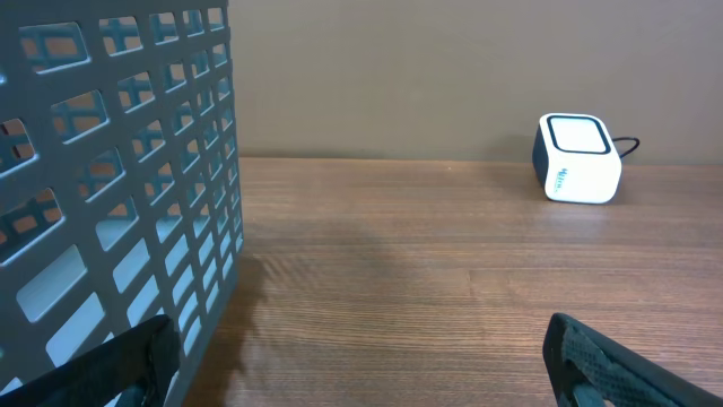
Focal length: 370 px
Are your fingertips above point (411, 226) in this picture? no
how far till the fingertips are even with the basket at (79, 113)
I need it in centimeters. roughly 27.1 centimeters
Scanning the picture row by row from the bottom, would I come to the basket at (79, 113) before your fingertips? no
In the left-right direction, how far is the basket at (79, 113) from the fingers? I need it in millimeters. left 265 millimeters
